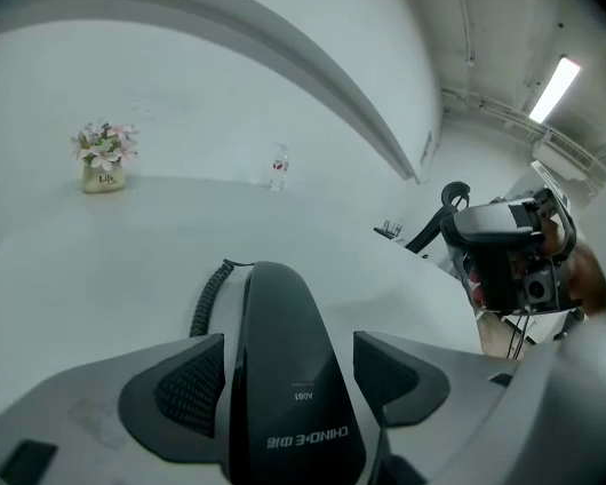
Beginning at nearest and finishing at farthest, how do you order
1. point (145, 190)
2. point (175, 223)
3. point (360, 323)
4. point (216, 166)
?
point (360, 323), point (175, 223), point (145, 190), point (216, 166)

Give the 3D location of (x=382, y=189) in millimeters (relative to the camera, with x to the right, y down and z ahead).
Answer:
(959, -643, 1971)

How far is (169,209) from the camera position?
0.991 ft

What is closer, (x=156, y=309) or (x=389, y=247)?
(x=156, y=309)

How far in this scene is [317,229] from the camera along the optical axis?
462mm

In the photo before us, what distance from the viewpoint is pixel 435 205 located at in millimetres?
2705

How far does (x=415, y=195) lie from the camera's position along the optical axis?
2892 mm

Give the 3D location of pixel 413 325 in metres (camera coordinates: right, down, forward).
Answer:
(0.168, 0.122, 0.223)

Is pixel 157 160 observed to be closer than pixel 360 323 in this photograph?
No

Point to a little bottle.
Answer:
(279,168)

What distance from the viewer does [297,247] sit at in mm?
330

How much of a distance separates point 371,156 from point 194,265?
1.69 meters

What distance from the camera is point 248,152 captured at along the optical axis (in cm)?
72.8

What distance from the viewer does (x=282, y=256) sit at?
28.2cm

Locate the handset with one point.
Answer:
[281, 394]

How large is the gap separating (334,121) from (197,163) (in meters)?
0.86

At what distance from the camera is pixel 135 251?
168 millimetres

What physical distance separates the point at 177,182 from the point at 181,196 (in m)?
0.17

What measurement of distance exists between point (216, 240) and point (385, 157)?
1.97m
